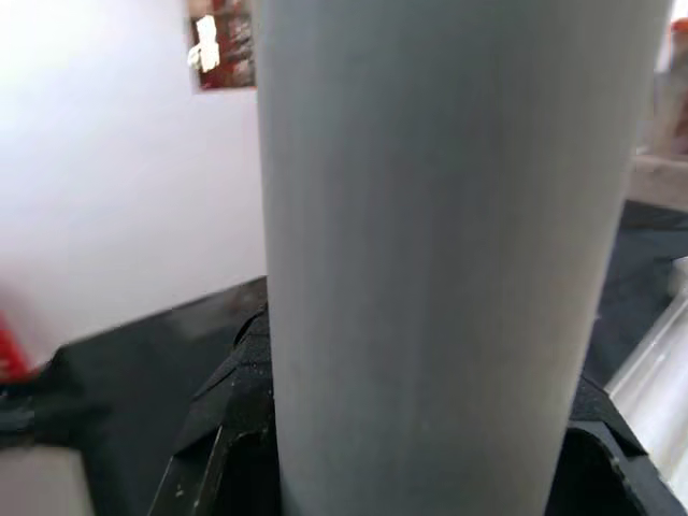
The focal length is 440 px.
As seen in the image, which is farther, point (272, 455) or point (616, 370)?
point (616, 370)

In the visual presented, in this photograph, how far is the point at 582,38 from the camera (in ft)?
0.134

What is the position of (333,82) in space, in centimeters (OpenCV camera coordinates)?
(-0.2, -1.7, 4.3)

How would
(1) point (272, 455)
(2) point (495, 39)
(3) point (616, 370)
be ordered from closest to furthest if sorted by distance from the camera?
(2) point (495, 39)
(1) point (272, 455)
(3) point (616, 370)

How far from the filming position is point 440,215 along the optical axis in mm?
45

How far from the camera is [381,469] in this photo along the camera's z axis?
0.054m

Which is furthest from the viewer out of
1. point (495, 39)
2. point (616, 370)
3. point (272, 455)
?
point (616, 370)

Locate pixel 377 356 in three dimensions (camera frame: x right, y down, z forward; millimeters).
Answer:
(3, 12, 51)

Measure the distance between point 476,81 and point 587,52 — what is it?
1.2 centimetres

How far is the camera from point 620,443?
64mm

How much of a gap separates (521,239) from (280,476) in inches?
1.85

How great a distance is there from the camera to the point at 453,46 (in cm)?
3.9

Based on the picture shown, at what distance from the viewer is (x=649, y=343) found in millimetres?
409

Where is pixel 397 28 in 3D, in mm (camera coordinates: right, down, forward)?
(4, -20, 39)

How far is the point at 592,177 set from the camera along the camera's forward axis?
1.80 inches

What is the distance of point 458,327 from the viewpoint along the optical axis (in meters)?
0.049

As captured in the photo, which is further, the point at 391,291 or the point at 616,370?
the point at 616,370

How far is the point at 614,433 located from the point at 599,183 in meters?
0.041

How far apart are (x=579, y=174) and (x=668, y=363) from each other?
0.415 metres

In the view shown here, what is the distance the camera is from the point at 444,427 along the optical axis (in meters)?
0.052

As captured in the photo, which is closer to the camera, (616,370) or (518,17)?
(518,17)

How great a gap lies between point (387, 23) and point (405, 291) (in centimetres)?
2.7
